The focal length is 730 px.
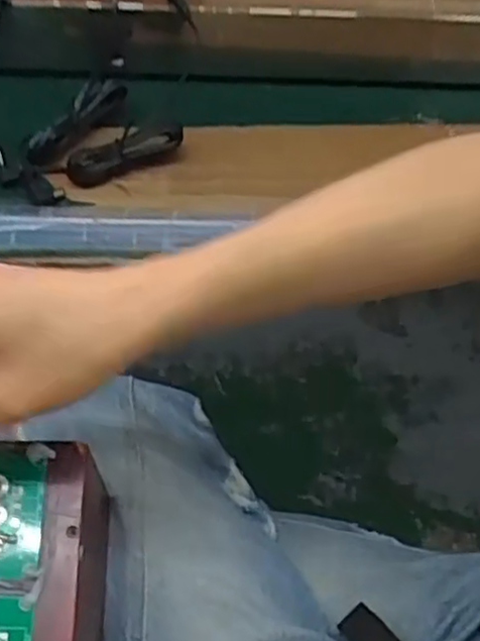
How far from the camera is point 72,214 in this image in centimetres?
47.7

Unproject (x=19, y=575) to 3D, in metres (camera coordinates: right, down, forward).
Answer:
(-0.110, 0.128, 0.349)

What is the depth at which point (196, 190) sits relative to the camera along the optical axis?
0.500m

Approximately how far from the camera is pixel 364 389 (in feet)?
4.107

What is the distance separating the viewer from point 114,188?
49.7 centimetres

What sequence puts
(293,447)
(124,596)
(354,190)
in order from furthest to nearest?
(293,447), (124,596), (354,190)

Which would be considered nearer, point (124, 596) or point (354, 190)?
point (354, 190)

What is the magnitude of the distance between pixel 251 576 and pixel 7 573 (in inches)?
7.19

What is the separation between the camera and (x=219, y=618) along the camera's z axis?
0.442 meters

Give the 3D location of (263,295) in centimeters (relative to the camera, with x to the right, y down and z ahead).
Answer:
(1.2, -1.2, 36.8)

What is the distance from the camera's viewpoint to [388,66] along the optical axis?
563mm

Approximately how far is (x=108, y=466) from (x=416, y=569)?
23.6 centimetres

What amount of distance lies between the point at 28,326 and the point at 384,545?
1.233 ft

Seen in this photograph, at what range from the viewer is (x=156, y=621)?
1.447 feet

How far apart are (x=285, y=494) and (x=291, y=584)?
0.683 metres

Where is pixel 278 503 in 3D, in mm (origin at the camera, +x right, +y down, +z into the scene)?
(64, 299, 1168)

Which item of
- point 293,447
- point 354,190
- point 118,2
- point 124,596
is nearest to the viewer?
point 354,190

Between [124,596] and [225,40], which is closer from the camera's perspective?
[124,596]

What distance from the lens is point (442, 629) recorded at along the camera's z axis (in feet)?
1.610

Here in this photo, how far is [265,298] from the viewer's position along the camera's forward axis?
370 mm

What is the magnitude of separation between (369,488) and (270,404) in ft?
0.712

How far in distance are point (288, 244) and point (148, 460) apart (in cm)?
21.7

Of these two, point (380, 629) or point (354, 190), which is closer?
point (354, 190)
